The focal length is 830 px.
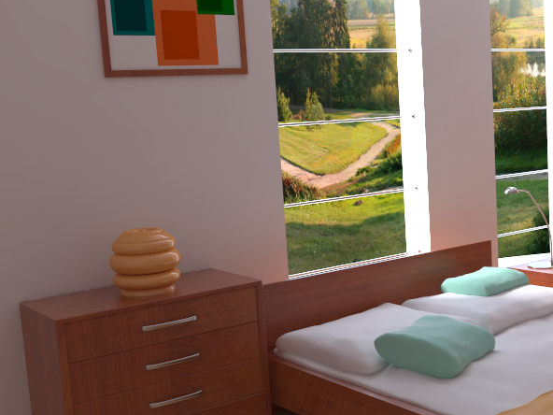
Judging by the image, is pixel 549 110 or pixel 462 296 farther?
pixel 549 110

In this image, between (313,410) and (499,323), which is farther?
(499,323)

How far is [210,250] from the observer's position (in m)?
3.58

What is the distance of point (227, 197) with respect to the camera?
3611 mm

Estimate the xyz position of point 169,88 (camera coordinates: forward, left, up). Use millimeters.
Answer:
(3439, 435, 486)

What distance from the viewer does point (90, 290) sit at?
3.29 m

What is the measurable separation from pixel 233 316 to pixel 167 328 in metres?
0.28

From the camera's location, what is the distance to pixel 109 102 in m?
3.30

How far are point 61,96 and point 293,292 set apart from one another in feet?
4.00

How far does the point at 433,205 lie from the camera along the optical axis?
4277mm

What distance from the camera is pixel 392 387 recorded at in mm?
2802

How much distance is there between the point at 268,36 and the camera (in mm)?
3682

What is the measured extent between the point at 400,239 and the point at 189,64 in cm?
354

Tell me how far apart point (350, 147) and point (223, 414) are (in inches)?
140

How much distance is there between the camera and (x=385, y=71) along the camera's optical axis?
6.47 m

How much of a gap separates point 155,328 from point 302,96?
3541mm

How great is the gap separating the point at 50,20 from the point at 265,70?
95 centimetres

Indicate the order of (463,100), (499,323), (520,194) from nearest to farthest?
(499,323) → (463,100) → (520,194)

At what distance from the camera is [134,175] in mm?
3374

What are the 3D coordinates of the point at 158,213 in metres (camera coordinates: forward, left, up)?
(3.44, 0.48, -0.03)

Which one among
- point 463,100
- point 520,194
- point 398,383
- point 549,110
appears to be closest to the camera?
point 398,383

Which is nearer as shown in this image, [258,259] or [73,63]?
[73,63]

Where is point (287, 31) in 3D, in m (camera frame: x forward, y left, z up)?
(6.15, -0.08, 1.30)
